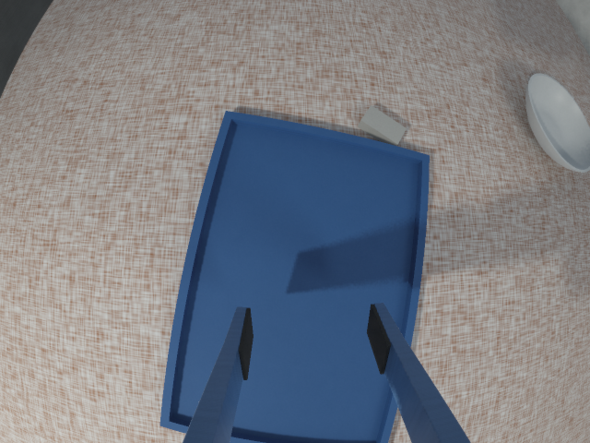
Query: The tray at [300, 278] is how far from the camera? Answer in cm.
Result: 20.0 cm.
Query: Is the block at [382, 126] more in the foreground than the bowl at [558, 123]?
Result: Yes.
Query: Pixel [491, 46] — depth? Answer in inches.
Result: 10.9 in.
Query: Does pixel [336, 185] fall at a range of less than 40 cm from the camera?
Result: Yes.
